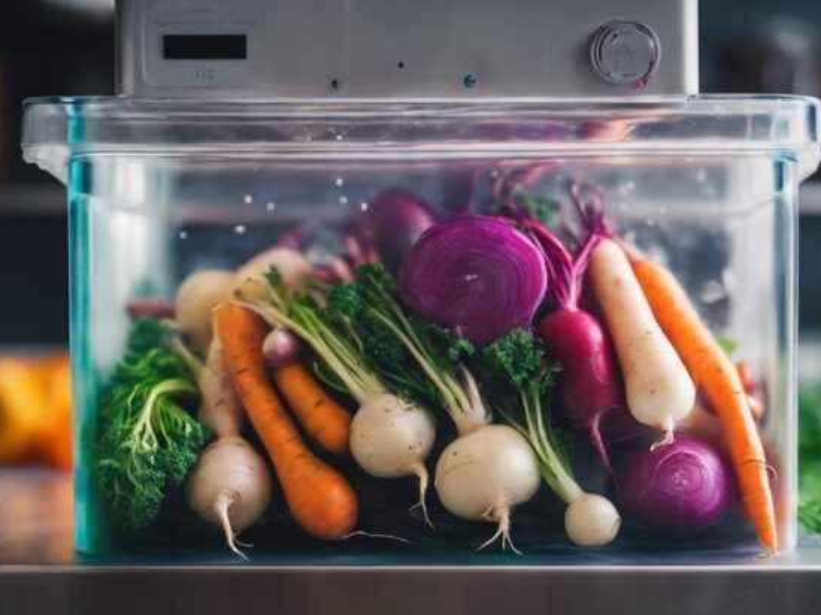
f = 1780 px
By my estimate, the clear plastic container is 1002 mm from the camera.
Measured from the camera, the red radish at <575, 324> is 959 mm away.
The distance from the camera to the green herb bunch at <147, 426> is 956 mm.
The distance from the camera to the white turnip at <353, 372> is 974 mm.
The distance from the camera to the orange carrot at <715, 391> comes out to 974 mm.
